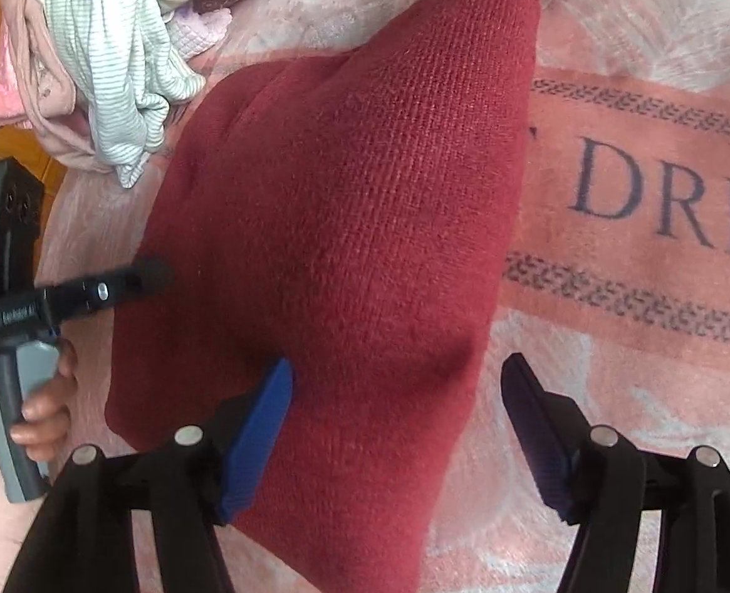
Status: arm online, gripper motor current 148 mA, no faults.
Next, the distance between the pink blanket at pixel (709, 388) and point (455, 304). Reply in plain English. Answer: The pink blanket at pixel (709, 388) and point (455, 304) are 0.120 m apart.
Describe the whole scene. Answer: A dark red knitted garment lies on pink patterned bedding printed with large dark letters, with black gripper jaws reaching in from the bottom. At the left edge, a hand holds a black and grey device. A bunch of pale and pink cloths sits in the top left corner.
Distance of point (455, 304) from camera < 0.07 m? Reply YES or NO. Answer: NO
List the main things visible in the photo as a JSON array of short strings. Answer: ["dark red knitted garment", "pink bedding with printed letters", "pale striped cloth", "pink cloth", "black gripper jaws", "black and grey handheld device", "fingers of a hand"]
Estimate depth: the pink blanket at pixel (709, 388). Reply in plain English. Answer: Looking through the camera, the pink blanket at pixel (709, 388) is about 0.109 m away.
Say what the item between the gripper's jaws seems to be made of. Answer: It seems to be made of a knitted fabric, such as wool or a similar yarn.
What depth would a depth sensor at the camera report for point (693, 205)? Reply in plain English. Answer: In camera coordinates, point (693, 205) has a depth of 0.123 m.
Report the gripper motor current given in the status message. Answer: The gripper motor current is 148 mA.
